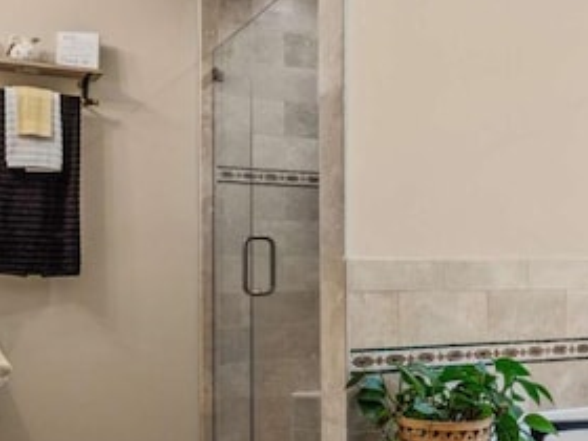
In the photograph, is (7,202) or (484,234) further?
(7,202)

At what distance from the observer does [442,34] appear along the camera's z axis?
2.27 metres

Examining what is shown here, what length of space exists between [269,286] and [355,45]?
1.29 m

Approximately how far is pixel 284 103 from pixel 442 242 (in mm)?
1224

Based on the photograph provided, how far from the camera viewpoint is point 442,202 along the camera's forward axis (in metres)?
2.24

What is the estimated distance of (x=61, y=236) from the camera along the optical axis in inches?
122

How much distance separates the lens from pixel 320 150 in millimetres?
2260

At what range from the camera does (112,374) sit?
10.7ft

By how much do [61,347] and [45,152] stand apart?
0.79 metres

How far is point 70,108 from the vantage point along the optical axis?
3.15 meters

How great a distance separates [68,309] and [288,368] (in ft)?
3.08

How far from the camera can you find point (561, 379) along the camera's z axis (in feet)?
7.82

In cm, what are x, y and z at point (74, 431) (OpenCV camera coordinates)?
(-89, 87, 320)

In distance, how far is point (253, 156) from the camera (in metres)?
3.27

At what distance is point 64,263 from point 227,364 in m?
0.81

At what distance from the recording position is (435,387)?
6.28 ft

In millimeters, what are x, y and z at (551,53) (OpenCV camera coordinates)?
(839, -542, 2447)

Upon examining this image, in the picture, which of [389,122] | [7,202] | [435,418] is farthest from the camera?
[7,202]

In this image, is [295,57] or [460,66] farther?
[295,57]

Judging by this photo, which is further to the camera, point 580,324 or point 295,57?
point 295,57

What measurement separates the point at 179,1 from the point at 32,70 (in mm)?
736

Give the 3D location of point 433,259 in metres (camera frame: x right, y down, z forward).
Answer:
(0.41, 0.12, 2.22)

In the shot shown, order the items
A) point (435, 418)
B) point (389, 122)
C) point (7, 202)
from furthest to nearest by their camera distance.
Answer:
point (7, 202) > point (389, 122) > point (435, 418)
